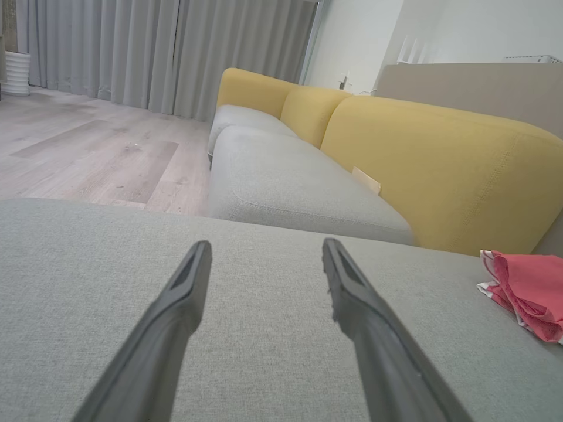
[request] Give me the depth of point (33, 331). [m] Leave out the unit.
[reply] 0.207
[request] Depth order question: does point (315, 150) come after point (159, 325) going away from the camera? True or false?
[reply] true
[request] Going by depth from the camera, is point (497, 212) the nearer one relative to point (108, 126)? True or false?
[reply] true
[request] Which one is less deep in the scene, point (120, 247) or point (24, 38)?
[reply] point (120, 247)
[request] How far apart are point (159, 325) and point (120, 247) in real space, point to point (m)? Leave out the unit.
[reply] 0.313
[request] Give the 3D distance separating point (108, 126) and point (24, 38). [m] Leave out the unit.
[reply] 1.909
